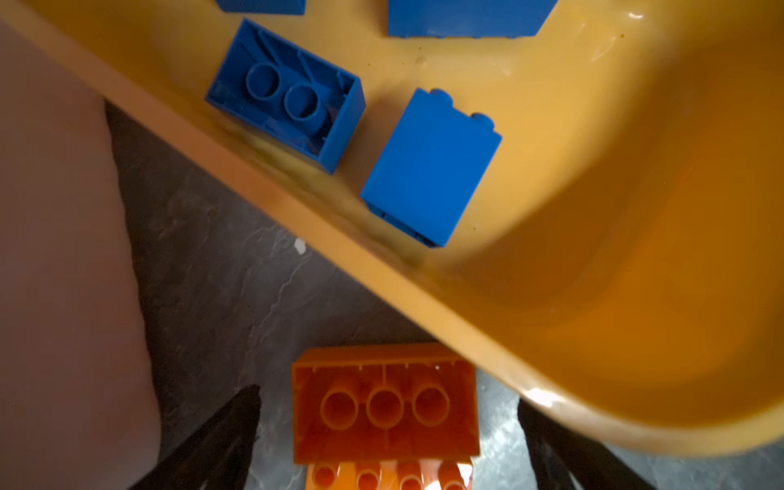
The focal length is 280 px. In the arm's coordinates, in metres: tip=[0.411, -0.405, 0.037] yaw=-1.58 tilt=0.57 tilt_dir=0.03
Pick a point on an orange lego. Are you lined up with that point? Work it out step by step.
Orange lego: at (385, 402)
Where the gripper would land: (386, 399)
Error right in the picture: about -0.001 m
Error up in the picture: about -0.003 m
Picture right, in the arm's axes = (cos(yaw), sin(yaw)) = (cos(-1.58), sin(-1.58)) = (-0.009, -1.000)
Picture up, in the arm's axes = (-sin(yaw), cos(yaw)) = (1.000, -0.009)
Move = error right * picture right + error up * picture up = -0.001 * (-0.009, -1.000) + (-0.003) * (1.000, -0.009) = (-0.003, 0.001) m
Target = tip + move = (0.411, -0.405) + (-0.003, 0.001) = (0.408, -0.404) m
Distance to move = sqrt((-0.003)^2 + 0.001^2) = 0.003 m
Lined up (within 0.02 m)? 0.003 < 0.02, so yes
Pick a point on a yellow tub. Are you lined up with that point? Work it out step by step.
Yellow tub: at (602, 284)
Where the gripper would land: (386, 399)
Error right in the picture: about 0.086 m
Error up in the picture: about 0.036 m
Picture right, in the arm's axes = (cos(yaw), sin(yaw)) = (cos(-1.58), sin(-1.58)) = (-0.009, -1.000)
Picture up, in the arm's axes = (-sin(yaw), cos(yaw)) = (1.000, -0.009)
Move = error right * picture right + error up * picture up = 0.086 * (-0.009, -1.000) + 0.036 * (1.000, -0.009) = (0.035, -0.086) m
Target = tip + move = (0.411, -0.405) + (0.035, -0.086) = (0.446, -0.491) m
Distance to move = sqrt(0.035^2 + (-0.086)^2) = 0.093 m
Lined up (within 0.02 m)? 0.093 >= 0.02, so no
